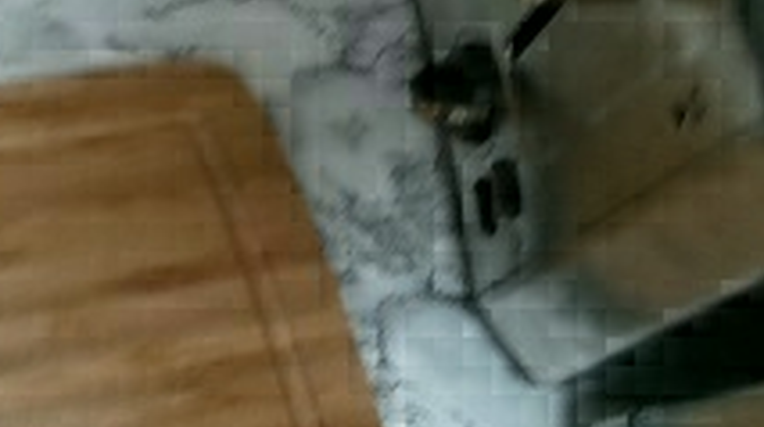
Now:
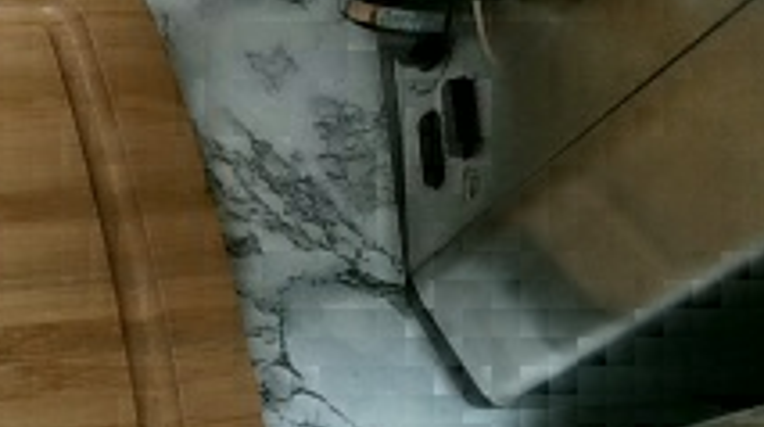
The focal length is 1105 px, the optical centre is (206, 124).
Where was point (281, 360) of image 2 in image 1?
[382, 363]
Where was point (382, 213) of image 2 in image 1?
[446, 239]
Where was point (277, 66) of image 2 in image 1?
[355, 130]
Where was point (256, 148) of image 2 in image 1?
[347, 199]
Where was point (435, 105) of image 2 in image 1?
[486, 174]
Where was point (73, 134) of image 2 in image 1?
[217, 213]
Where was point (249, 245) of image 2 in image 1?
[350, 277]
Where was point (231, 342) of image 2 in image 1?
[348, 359]
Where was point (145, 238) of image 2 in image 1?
[279, 287]
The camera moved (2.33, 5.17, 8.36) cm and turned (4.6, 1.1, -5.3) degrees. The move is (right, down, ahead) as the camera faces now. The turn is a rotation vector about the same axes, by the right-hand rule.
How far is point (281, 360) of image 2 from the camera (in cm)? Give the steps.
Match in image 1: (382, 363)
Lens distortion: small
Corrected for the turn = (382, 363) rotated by (-4.6, -1.1, 5.3) degrees = (336, 472)
Shift in y = 472 - 360 = 112 px
Pixels from centre = 472 - 124 = 348 px
Depth = (focal length * move down - pixels from centre * move ahead) / shift = (1105 * 5.17 - 348 * 8.36) / 112 = (5712.85 - 2909.28) / 112 = 2803.57 / 112 = 25.0 cm
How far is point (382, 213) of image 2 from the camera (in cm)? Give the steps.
Match in image 1: (446, 239)
Lens distortion: small
Corrected for the turn = (446, 239) rotated by (-4.6, -1.1, 5.3) degrees = (411, 350)
Shift in y = 350 - 213 = 137 px
Pixels from centre = 350 - 124 = 226 px
Depth = (focal length * move down - pixels from centre * move ahead) / shift = (1105 * 5.17 - 226 * 8.36) / 137 = (5712.85 - 1889.36) / 137 = 3823.49 / 137 = 27.9 cm
